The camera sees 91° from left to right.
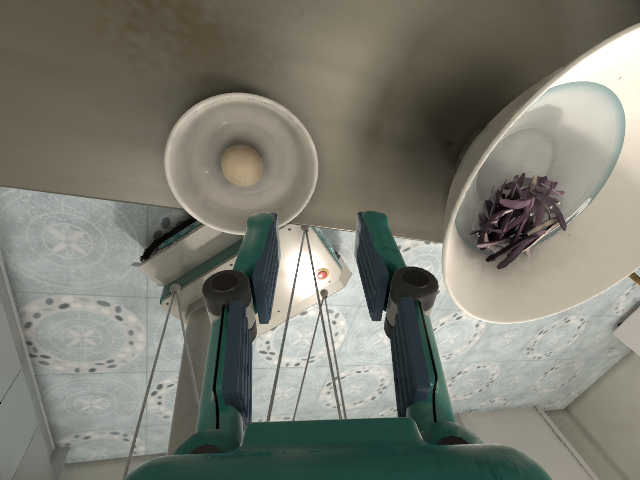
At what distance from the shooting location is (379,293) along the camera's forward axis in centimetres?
11.1

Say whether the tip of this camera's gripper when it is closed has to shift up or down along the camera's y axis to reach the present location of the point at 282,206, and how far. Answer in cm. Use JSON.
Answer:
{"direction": "up", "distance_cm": 2.8}

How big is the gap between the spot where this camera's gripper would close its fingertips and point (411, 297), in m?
0.050

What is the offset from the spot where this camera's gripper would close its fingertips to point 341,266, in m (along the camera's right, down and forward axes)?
(0.080, 0.092, 1.015)

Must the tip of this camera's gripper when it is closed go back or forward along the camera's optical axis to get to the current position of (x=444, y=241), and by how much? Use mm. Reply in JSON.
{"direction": "forward", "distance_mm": 32}

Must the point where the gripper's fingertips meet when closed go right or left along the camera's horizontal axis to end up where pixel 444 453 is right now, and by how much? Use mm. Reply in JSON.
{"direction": "right", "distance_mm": 21}

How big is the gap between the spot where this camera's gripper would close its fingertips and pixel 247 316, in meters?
0.045

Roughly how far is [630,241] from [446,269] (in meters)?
0.162

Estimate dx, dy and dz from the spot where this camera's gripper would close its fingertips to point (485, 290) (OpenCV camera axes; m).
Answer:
(0.122, 0.032, 0.094)

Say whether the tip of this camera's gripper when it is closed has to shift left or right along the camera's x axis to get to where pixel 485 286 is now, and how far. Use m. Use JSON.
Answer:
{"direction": "right", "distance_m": 0.123}

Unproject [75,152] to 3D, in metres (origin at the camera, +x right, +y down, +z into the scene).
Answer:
(-0.141, -0.050, 0.180)

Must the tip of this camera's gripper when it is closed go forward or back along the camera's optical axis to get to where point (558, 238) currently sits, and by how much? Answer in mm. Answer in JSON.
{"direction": "forward", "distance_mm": 112}

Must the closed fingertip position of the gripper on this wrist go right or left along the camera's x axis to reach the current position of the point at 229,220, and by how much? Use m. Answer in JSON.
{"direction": "left", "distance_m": 0.058}

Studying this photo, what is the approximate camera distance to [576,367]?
2477 mm

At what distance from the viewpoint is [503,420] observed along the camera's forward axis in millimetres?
2505

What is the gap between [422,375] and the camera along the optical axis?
75 millimetres

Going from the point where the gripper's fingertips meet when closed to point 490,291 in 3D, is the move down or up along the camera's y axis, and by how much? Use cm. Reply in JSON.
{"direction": "down", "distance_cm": 3.3}

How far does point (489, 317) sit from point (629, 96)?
16.0 cm

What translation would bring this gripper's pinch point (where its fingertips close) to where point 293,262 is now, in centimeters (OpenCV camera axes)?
(-8.2, 6.5, 83.5)

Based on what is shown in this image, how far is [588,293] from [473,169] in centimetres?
17.4
